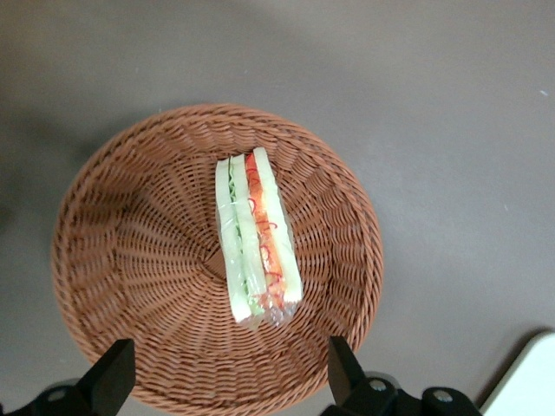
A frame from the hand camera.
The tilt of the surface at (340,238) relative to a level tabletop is 61°.
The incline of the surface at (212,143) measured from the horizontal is 60°.
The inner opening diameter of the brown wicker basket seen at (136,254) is 270 mm.
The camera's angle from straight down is 9°.
